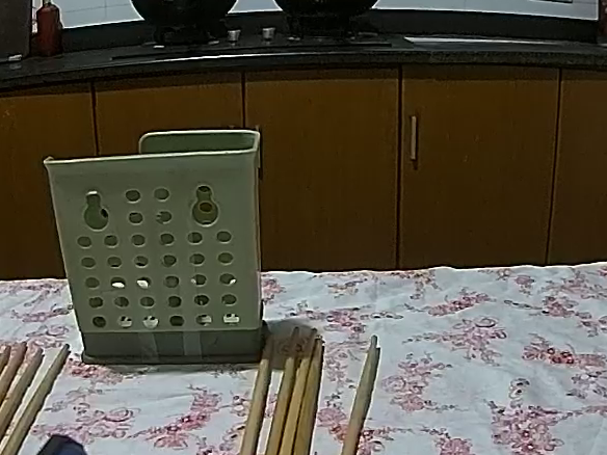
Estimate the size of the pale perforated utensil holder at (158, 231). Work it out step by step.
True span ~ 15.7 cm
Opposite edges: (152, 132), (156, 361)
Span in the image = sqrt((156 - 152)**2 + (361 - 132)**2) = 229 px
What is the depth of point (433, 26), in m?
2.013
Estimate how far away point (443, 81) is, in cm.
152.4
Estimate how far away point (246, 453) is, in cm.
32.1
